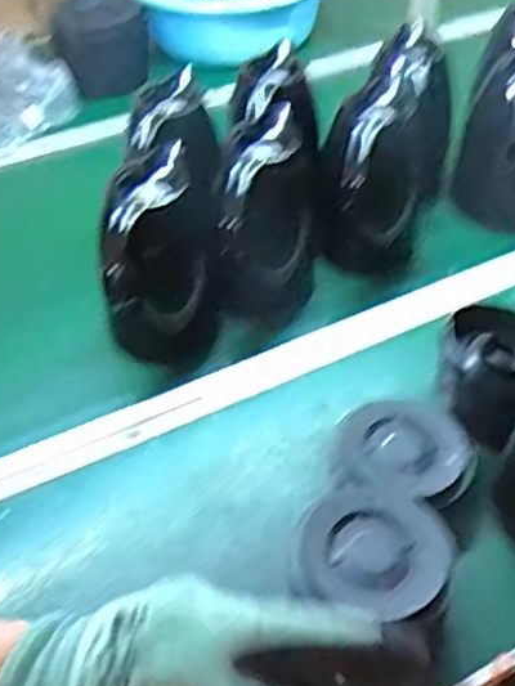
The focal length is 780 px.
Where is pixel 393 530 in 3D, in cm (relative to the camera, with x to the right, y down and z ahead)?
(10.6, 14.7, 62.8)

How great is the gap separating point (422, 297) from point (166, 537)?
401 mm

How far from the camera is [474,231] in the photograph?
3.310 ft

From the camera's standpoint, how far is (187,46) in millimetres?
1253

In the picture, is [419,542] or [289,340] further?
[289,340]

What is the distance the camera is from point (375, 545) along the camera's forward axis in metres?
0.62

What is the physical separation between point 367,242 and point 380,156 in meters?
0.11

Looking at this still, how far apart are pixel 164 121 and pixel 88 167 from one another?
0.23 m

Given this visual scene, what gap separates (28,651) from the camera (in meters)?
0.32

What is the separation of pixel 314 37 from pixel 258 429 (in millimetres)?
877

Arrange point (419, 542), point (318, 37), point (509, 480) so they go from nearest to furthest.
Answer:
point (419, 542), point (509, 480), point (318, 37)

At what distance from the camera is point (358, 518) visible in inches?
24.94

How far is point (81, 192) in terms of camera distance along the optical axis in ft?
3.46

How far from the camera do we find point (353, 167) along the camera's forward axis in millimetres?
824

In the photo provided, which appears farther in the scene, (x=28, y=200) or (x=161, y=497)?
(x=28, y=200)

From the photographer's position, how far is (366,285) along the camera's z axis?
97.1cm

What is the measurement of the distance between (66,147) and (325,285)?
18.85 inches

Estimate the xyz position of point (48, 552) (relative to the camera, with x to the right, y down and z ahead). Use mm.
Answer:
(-186, 186, 699)

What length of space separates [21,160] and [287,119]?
0.51 meters

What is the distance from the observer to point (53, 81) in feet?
3.76

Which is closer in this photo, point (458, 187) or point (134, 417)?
point (134, 417)

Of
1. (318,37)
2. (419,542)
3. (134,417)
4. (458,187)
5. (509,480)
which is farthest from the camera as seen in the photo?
(318,37)

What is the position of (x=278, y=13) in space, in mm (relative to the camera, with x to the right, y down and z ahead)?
(36, -560, 1289)
